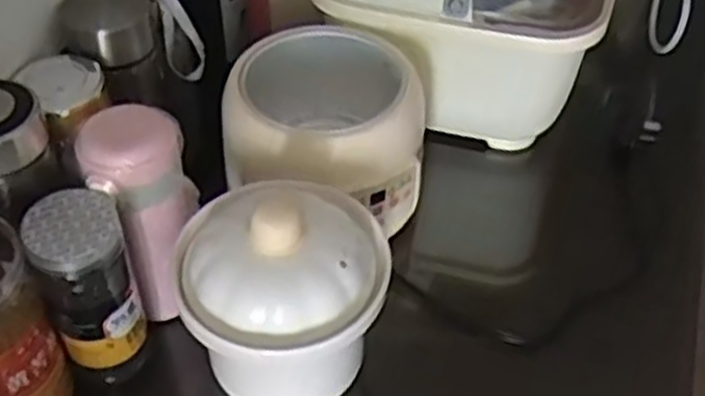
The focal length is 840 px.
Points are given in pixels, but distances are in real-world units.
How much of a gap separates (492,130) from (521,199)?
3.00 inches

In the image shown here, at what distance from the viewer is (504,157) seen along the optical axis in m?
0.80

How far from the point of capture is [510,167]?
80.5cm

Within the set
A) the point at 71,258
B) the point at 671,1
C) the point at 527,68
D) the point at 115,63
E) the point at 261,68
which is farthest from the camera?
the point at 671,1

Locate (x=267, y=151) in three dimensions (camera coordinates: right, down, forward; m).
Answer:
(-0.063, -0.034, 0.618)

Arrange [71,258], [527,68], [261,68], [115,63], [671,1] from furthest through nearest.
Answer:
[671,1], [261,68], [527,68], [115,63], [71,258]

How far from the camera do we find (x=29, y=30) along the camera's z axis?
602 millimetres

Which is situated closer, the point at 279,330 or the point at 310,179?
the point at 279,330

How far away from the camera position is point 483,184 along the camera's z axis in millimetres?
809

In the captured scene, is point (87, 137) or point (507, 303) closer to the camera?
point (87, 137)

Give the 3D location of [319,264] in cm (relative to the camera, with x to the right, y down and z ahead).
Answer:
(-2.1, 4.1, 52.3)

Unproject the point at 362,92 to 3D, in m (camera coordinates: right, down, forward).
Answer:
(0.009, -0.091, 0.723)

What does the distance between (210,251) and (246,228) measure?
28mm

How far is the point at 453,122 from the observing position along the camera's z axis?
0.79m

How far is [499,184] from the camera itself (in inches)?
31.75

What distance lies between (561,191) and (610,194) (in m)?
0.04

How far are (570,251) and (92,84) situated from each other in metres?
0.49

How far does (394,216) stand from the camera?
66.2cm

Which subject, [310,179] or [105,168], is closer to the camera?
[105,168]

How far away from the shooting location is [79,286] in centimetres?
52.3

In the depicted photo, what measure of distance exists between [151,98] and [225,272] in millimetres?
204

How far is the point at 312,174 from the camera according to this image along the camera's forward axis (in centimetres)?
61.6

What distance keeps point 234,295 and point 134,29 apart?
225 mm
